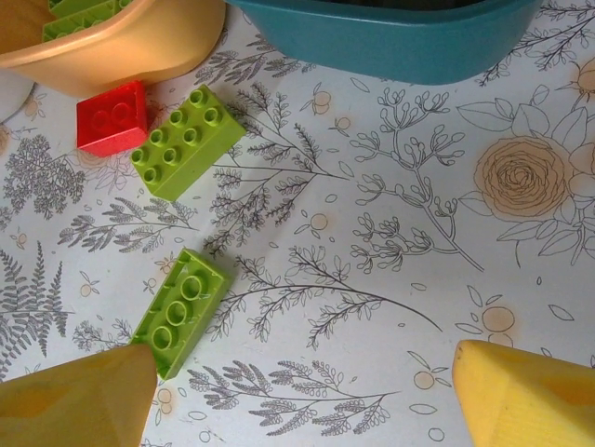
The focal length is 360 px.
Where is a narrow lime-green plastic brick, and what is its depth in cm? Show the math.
Pixel: (172, 326)
Opposite edges: (153, 300), (204, 330)
Size in pixels = √((204 - 153)² + (330 - 300)²) = 59 px
Actual size ≈ 3.3 cm
Depth = focal length · actual size / size in pixels = 360 · 3.3 / 59 = 20.1 cm
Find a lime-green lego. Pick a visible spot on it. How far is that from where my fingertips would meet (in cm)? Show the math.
Where the fingertips would meet: at (304, 361), depth ≈ 9.3 cm
Lime-green lego: at (201, 130), depth ≈ 20.1 cm
Ahead = object depth - fingertip depth = 20.1 - 9.3 = 10.8 cm
Right of the fingertips ≈ -5.6 cm
Down from the fingertips ≈ -8.7 cm
Total distance = √(ahead² + right² + down²) = √(10.8² + (-5.6)² + (-8.7)²) = 15.0 cm
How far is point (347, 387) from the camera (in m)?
0.173
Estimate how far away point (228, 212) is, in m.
0.209
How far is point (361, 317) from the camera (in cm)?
17.7
